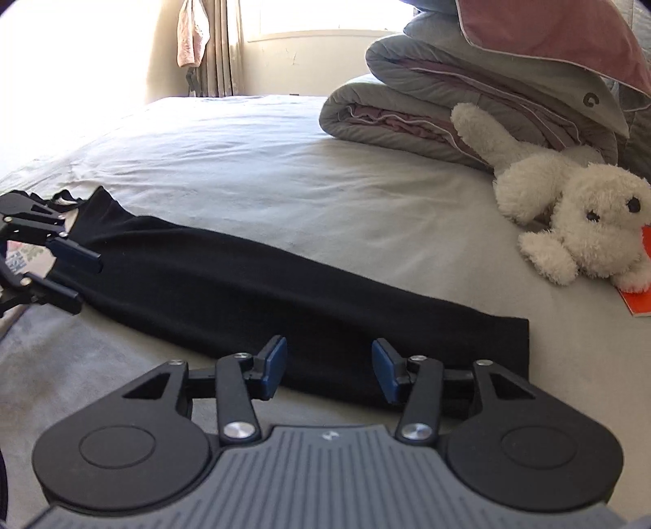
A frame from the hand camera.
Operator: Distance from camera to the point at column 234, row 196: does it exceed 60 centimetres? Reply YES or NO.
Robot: NO.
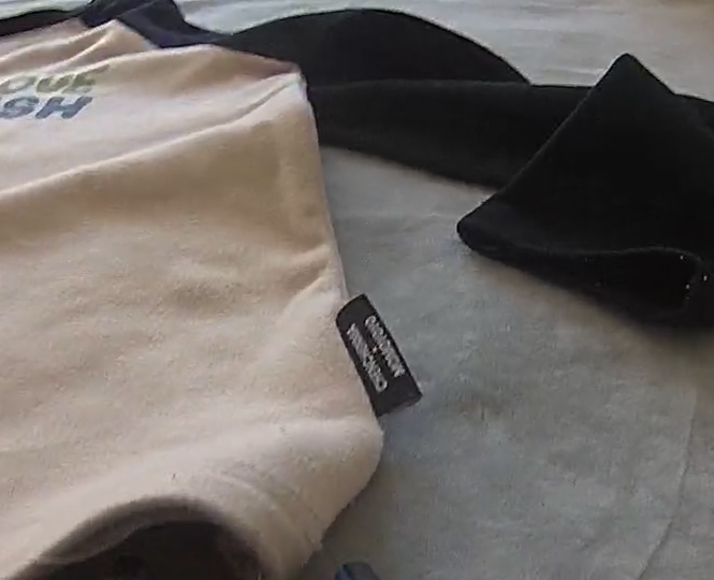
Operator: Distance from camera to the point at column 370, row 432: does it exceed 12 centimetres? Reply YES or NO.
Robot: YES.
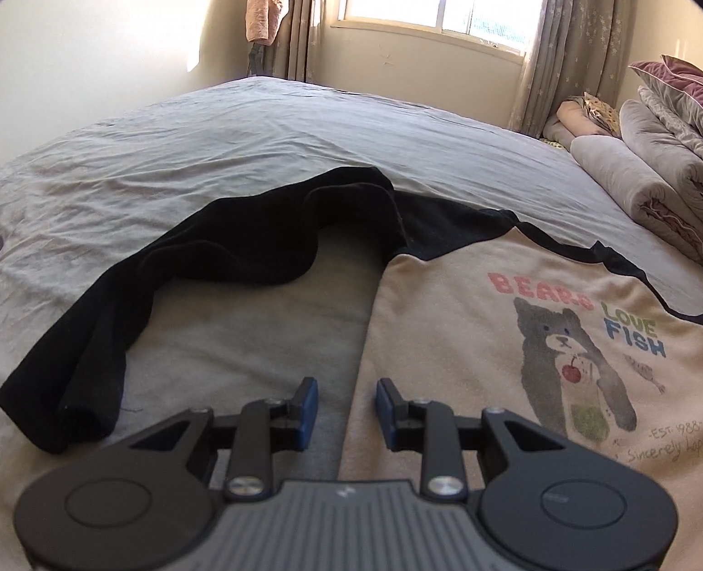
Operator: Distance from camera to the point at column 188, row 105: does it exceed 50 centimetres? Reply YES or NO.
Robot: YES.
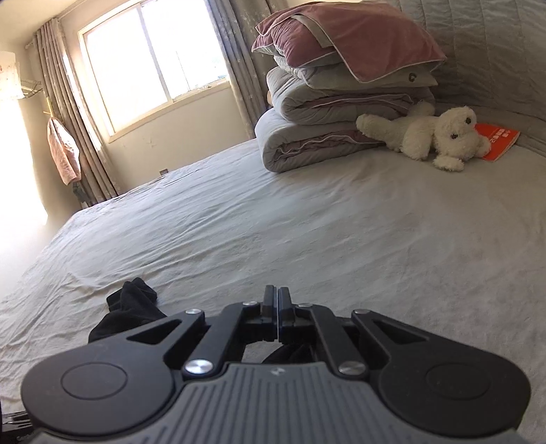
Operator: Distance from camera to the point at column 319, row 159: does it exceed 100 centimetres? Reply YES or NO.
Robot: NO.
